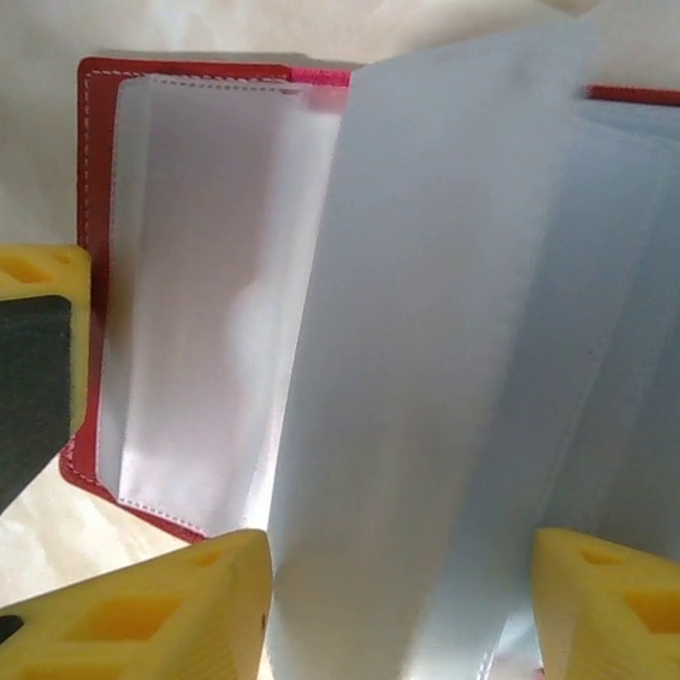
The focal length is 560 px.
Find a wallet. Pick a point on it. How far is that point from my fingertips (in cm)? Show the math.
Where the fingertips would meet: pixel (400, 556), depth ≈ 9.3 cm
Wallet: pixel (432, 296), depth ≈ 8.7 cm
Forward = object depth − fingertip depth = 8.7 − 9.3 = -0.6 cm
Right of the fingertips ≈ 0.5 cm
Down from the fingertips ≈ -4.3 cm
Total distance = √(forward² + right² + down²) = √((-0.6)² + 0.5² + (-4.3)²) = 4.4 cm
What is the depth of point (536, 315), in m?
0.086
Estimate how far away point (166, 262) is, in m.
0.128
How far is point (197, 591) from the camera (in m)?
0.070
